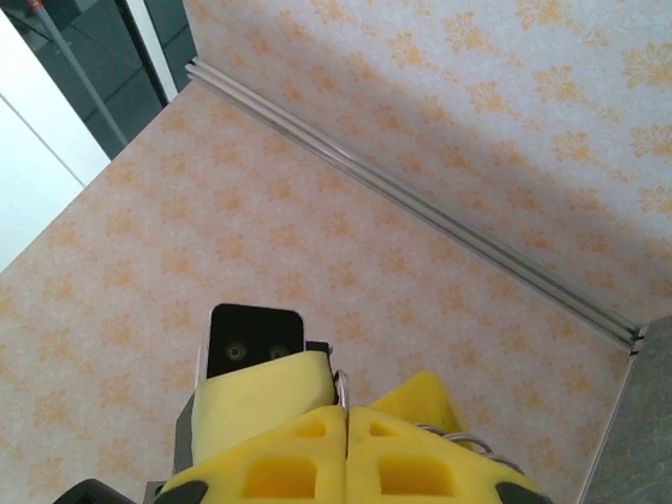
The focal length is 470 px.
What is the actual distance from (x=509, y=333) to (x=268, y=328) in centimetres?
69.0

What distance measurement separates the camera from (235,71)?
88.8cm

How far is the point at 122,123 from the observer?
3.15 meters

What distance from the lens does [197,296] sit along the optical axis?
2.593 ft

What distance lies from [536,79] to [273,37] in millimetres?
417

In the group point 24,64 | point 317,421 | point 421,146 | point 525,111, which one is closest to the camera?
point 317,421

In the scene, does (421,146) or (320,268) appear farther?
(320,268)

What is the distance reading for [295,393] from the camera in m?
0.11

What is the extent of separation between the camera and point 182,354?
29.79 inches

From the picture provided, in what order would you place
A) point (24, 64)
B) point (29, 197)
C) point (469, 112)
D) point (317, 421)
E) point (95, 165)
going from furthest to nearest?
1. point (95, 165)
2. point (29, 197)
3. point (24, 64)
4. point (469, 112)
5. point (317, 421)

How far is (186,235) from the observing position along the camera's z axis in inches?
32.52

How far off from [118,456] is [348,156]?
2.013ft

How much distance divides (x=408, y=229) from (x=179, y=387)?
469 mm

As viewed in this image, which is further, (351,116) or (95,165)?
(95,165)

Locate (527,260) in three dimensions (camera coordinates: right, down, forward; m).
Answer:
(0.339, 0.015, 0.821)

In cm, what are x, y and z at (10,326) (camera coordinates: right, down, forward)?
(-51.5, 11.8, 75.3)

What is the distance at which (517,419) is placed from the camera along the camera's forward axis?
758 mm

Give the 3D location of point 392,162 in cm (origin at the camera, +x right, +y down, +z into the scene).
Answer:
(10.1, -15.8, 83.1)

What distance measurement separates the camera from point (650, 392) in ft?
2.07

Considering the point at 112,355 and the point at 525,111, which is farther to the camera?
the point at 112,355

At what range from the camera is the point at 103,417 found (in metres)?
0.72

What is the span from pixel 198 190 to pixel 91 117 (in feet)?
7.85

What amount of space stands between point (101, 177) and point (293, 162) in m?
0.34
